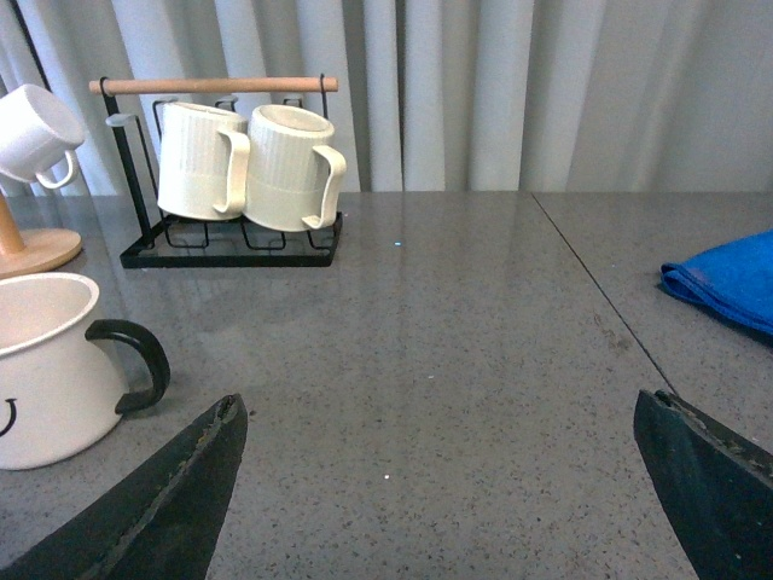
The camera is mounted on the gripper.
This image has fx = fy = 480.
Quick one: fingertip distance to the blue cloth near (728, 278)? Estimated at 44.7 cm.
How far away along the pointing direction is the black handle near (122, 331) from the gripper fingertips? Roughly 15.4 cm.
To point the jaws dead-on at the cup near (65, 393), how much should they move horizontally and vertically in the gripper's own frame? It's 18.9 cm left and 11.2 cm down in the gripper's frame.
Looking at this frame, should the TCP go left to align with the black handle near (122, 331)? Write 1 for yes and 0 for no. 1
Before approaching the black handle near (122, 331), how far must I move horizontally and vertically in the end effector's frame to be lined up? You'd move 16.2 cm left and 8.7 cm down.
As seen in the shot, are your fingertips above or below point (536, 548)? The fingertips appear above point (536, 548) in the shot.
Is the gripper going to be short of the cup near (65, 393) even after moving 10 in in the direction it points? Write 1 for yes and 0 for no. 0
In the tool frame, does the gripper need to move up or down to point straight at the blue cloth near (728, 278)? Shift down.
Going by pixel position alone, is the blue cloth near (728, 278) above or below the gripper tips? In the camera image, the blue cloth near (728, 278) is above the gripper tips.
